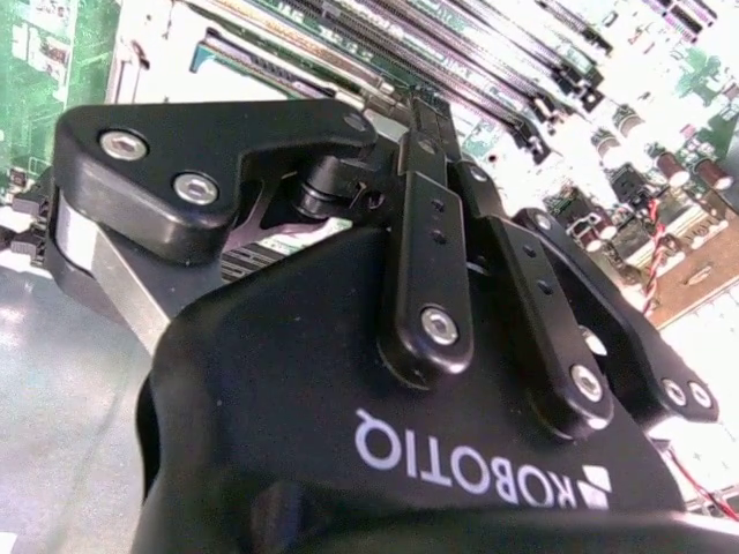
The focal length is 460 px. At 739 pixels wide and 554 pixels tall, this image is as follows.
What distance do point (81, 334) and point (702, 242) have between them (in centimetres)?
23.7

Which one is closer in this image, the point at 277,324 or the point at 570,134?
the point at 277,324

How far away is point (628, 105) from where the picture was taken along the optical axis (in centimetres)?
14.8

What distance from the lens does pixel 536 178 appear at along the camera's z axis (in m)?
0.17

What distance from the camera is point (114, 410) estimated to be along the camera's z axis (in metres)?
0.17

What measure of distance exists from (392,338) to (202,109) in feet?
0.19

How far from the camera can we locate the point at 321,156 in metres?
0.10

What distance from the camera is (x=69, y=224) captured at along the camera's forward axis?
0.07m

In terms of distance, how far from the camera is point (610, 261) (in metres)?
0.18

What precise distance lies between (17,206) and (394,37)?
130 mm

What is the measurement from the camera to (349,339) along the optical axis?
0.06 m

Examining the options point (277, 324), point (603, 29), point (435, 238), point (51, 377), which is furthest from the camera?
point (51, 377)

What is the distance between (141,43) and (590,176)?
152 millimetres

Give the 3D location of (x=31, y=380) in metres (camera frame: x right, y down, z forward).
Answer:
(-0.117, 0.036, 0.157)

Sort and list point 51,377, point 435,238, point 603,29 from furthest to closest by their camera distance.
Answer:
point 51,377, point 603,29, point 435,238

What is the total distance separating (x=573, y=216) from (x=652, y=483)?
0.393ft

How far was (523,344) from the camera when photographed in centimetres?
7.6

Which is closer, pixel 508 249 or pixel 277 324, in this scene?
pixel 277 324

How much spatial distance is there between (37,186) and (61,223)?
0.10m

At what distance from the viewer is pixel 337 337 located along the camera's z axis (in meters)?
0.06

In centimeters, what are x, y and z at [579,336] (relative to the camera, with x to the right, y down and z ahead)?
(3.5, 1.0, 7.7)

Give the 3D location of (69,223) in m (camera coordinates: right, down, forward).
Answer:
(-0.048, -0.008, 0.073)
